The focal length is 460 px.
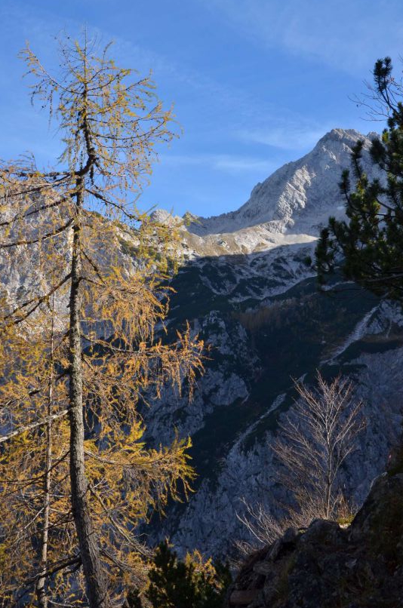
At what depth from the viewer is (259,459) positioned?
44.2 meters

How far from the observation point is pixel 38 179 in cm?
626

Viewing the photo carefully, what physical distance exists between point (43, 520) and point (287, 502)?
3298 centimetres

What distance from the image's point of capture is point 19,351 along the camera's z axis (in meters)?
6.60

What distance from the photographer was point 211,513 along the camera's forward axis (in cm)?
4220

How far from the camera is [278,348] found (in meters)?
69.5

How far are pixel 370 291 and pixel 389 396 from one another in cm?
4073

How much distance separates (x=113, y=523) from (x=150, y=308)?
11.0 ft

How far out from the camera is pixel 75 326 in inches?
264

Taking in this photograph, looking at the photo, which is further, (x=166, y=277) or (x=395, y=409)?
(x=395, y=409)

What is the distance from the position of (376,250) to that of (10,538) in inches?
321

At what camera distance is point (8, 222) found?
6.20 m

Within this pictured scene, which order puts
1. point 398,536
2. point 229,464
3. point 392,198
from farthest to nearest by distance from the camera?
point 229,464
point 392,198
point 398,536

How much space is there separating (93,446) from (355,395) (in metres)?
41.0

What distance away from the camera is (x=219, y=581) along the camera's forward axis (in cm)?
781

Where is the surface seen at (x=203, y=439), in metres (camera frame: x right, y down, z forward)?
(0.21, 15.44, 52.11)

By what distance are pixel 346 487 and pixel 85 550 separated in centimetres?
3486

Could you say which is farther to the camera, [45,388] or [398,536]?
[45,388]

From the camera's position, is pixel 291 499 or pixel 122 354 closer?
pixel 122 354

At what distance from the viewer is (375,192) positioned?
926cm

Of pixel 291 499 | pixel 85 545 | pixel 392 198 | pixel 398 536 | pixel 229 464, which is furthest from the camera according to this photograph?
pixel 229 464

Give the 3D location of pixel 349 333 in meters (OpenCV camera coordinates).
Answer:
(20.11, 4.08, 62.67)

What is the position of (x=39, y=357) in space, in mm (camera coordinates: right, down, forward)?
(-2364, 792, 6739)
